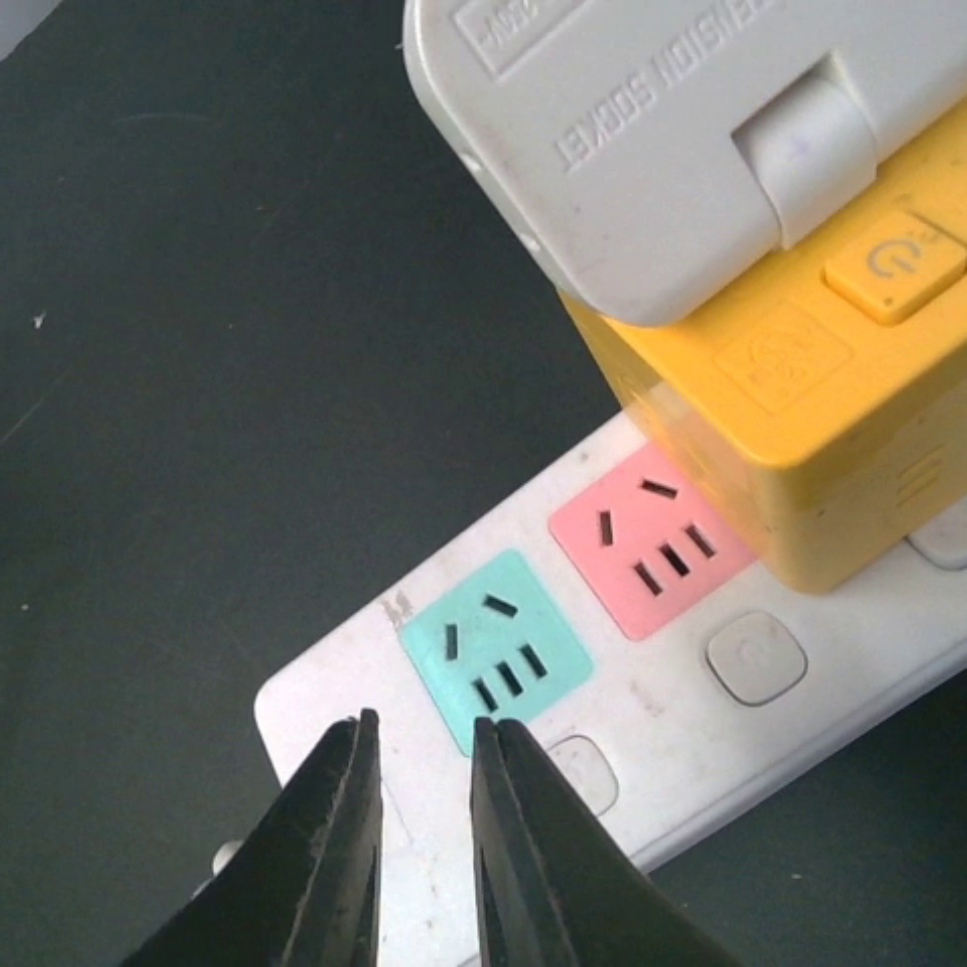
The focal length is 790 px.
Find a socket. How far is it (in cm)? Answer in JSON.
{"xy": [494, 649], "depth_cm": 16.9}
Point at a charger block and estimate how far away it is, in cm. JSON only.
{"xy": [869, 373], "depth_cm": 9.5}
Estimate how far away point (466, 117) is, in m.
0.090
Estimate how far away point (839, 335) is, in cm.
9.8
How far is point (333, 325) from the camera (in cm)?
27.0
